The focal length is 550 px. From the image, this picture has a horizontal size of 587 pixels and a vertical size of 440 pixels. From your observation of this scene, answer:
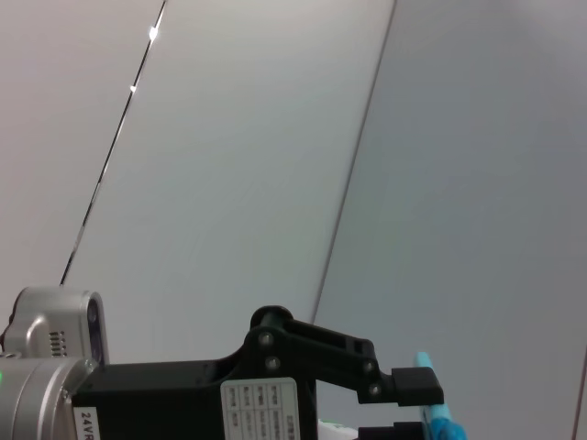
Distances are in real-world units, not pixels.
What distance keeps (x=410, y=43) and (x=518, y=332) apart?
1.639ft

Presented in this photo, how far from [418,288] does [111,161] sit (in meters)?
0.428

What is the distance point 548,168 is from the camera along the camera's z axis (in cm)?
61.4

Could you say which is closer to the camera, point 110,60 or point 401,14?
point 110,60

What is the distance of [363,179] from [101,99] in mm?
391

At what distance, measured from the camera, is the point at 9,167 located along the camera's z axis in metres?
0.651

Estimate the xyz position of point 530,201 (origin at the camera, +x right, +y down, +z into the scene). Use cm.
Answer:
(25.5, -2.2, 61.8)

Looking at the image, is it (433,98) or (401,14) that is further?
(401,14)

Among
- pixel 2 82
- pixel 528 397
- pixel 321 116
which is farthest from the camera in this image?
pixel 321 116

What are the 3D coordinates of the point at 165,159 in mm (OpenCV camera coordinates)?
(-184, -85, 765)

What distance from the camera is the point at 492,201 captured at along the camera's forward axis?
657 mm

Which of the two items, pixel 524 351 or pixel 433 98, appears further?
pixel 433 98

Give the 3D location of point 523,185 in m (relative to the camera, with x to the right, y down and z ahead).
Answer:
(0.253, -0.041, 0.632)

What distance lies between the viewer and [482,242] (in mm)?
647

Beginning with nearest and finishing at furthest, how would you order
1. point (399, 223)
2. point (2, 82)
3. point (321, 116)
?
point (2, 82), point (399, 223), point (321, 116)

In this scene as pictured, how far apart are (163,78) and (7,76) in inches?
7.67

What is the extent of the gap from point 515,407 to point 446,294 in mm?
150

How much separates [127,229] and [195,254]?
98 mm

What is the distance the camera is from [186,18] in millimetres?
796

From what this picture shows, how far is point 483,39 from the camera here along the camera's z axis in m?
0.758

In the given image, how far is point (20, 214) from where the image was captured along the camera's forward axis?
658mm

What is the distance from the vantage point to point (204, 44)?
805 millimetres

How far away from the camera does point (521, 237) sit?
0.610 meters
